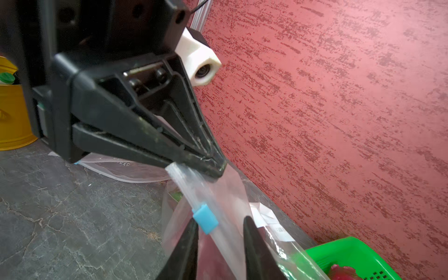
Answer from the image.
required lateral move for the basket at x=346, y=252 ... Right.
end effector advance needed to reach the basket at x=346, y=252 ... 15.1 centimetres.
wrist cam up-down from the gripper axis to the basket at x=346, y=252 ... Down by 29.2 centimetres.
